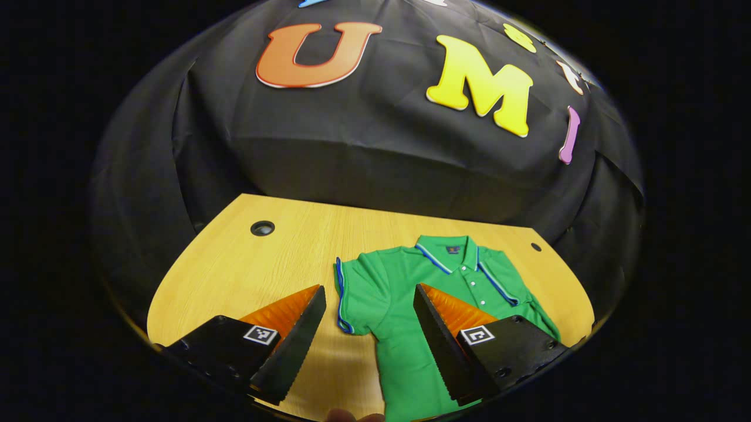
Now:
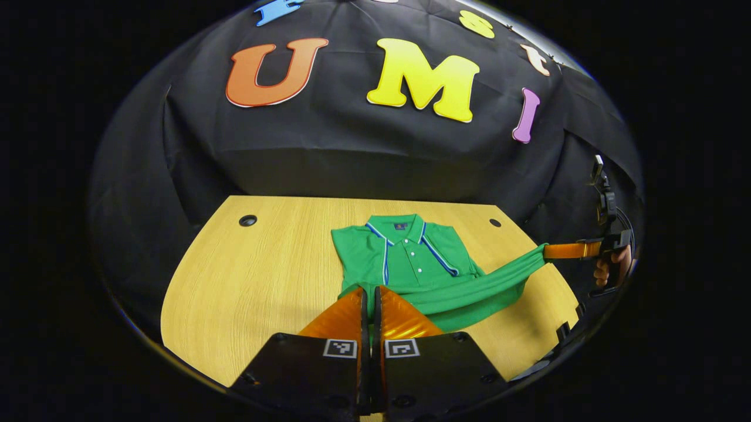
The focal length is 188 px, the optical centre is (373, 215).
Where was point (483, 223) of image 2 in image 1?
[526, 247]
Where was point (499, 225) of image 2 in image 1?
[539, 249]
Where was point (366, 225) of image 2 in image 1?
[416, 247]
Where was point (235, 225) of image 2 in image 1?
[245, 232]
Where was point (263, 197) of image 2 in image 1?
[283, 200]
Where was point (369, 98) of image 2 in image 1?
[429, 95]
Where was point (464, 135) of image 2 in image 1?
[520, 151]
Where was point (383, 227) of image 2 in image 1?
[436, 250]
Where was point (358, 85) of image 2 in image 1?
[416, 78]
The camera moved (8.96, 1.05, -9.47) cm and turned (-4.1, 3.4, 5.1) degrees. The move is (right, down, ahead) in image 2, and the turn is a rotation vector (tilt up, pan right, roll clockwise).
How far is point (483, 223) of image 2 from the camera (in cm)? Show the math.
In image 1: (526, 247)
Lens distortion: too large to triangulate
Estimated depth: about 57.8 cm
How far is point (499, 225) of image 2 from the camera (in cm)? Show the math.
In image 1: (539, 249)
Lens distortion: too large to triangulate
Estimated depth: about 57.9 cm
